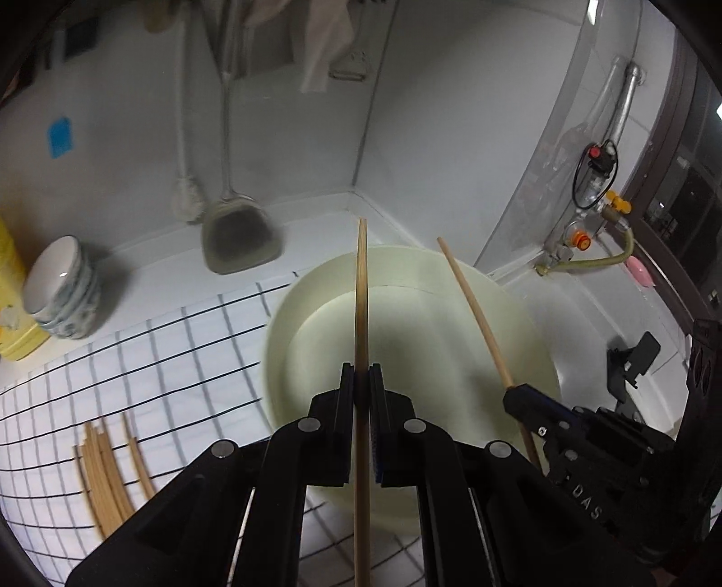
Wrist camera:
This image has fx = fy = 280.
distance from camera to the spatula at pixel [239, 235] in inches? Number only. 11.9
I want to know how far the wooden chopstick at pixel [361, 289] is from the camera. In inches, please. Number only. 6.1
I'd like the distance from the camera to the yellow hose at pixel [595, 263]. In inches, please. Number only. 14.8
How much distance separates the camera from the pale green basin at pixel [528, 327] in inches? Number only. 10.9
In this picture, how far from the camera is the checked cloth at pixel [158, 361] in inches? Number only. 9.2
If I'm looking through this camera, how far away is the point at [256, 512] in inches? Number only. 1.7
how far between the point at [348, 126] and the yellow hose at pixel [595, 263]
In inches, please. Number only. 19.7
I want to know how far the point at [241, 98] is from the camera. In inches, please. Number only. 9.7
